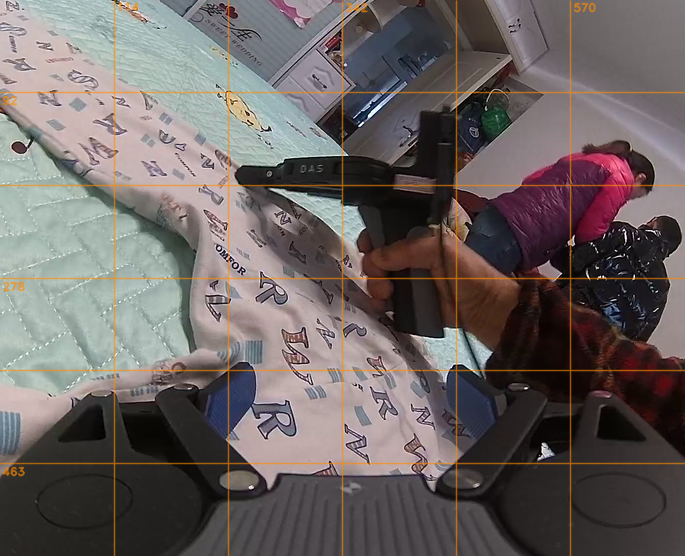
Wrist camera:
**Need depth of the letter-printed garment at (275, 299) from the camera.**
Around 19.6 cm.

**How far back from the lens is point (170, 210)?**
Around 16.6 cm.

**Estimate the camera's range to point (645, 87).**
Around 172.1 cm.

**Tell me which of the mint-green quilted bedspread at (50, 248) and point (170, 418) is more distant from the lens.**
The mint-green quilted bedspread at (50, 248).

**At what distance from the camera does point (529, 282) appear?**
Around 28.7 cm.

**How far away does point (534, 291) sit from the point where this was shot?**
Around 27.8 cm.

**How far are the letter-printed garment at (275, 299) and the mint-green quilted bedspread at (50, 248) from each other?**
Around 11.6 cm.

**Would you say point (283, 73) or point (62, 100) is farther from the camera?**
Point (283, 73).

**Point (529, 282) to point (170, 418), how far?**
Around 28.7 cm.

